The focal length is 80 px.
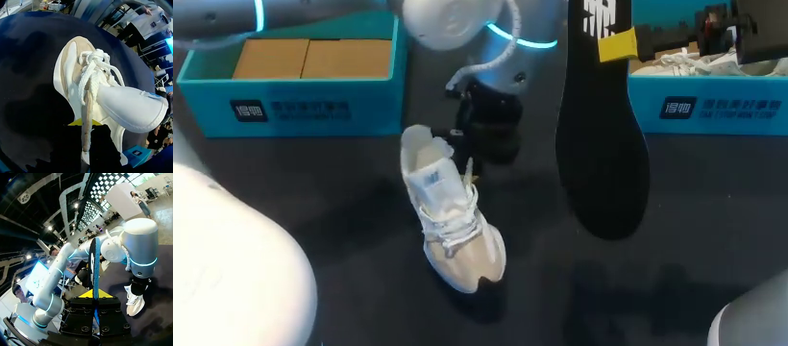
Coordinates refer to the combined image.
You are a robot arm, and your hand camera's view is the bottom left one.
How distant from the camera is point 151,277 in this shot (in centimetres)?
41.0

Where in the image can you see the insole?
(94, 263)

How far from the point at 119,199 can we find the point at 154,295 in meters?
6.008

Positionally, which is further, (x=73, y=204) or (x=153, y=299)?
(x=73, y=204)

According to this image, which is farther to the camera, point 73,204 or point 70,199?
point 73,204

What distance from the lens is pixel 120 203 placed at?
4.035m

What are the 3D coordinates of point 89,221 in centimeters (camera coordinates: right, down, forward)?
(22.3, -401.6, 723.1)

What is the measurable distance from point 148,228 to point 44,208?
19.044 ft

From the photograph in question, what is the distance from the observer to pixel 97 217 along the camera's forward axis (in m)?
6.805

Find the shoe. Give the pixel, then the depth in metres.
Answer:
[134, 302], 0.304 metres

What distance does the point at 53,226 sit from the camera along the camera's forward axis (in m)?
6.127

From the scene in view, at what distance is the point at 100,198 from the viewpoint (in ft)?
16.818

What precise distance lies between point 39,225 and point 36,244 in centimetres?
196.3

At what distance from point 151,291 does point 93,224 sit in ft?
25.220

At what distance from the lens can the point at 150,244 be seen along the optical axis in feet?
0.419

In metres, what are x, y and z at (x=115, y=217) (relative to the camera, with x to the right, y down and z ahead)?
(2.708, -4.133, 6.241)

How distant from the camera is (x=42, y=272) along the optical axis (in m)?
1.799

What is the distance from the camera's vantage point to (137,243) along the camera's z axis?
0.149 metres

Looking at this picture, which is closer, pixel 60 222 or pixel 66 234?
pixel 60 222
